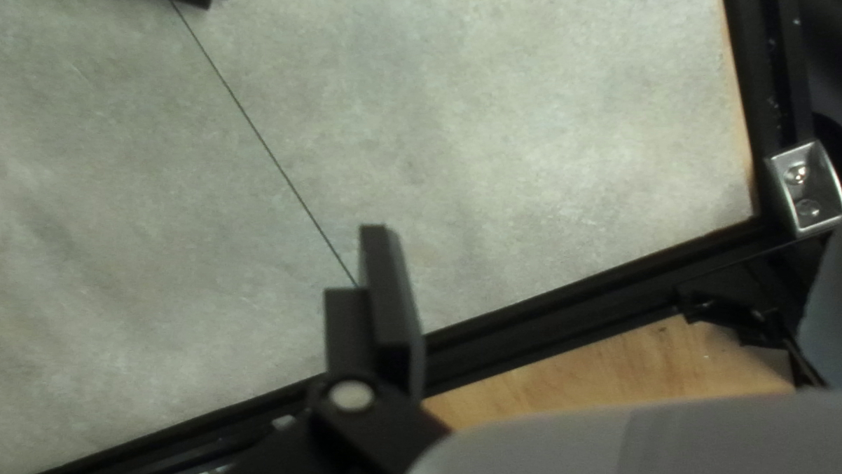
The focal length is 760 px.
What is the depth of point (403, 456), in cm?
9.2
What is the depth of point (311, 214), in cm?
28.9
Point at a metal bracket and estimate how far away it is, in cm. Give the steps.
Pixel: (811, 202)
Opposite edges: (791, 149), (822, 231)
Size in pixels = sqrt((822 - 791)^2 + (231 - 149)^2) = 88 px
True size: about 3.4 cm
Distance from the camera = focal length * true size / size in pixels = 760 * 3.4 / 88 = 29.4 cm
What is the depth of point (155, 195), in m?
0.280
